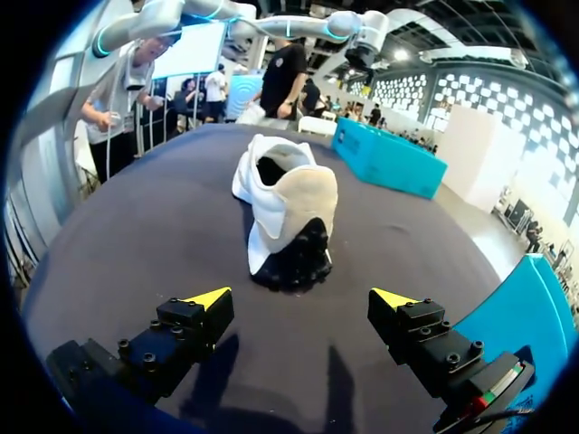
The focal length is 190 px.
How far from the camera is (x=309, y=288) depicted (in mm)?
195

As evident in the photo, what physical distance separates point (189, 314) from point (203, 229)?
0.598ft

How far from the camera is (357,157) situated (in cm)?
51.3

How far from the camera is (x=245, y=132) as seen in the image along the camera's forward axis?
2.391 feet

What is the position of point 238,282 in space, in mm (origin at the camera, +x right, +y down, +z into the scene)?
(-66, 63, 182)

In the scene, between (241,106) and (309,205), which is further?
(241,106)

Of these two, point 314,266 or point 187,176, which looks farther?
point 187,176

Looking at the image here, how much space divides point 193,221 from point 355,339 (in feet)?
0.820

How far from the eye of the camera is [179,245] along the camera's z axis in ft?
0.651

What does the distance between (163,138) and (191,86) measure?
1.388 metres

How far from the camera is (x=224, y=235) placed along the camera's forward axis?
0.761 feet

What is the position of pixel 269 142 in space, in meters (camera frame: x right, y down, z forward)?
(-0.038, -0.093, 0.205)

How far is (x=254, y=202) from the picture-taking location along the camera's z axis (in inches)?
7.17

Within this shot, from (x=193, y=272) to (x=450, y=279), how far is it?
37.9 cm

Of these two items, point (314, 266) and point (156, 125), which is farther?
point (156, 125)

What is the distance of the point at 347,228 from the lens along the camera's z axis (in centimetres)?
30.2

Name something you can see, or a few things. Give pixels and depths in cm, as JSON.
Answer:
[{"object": "sneaker", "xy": [285, 203], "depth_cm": 15.0}]

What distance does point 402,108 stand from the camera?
5610 mm
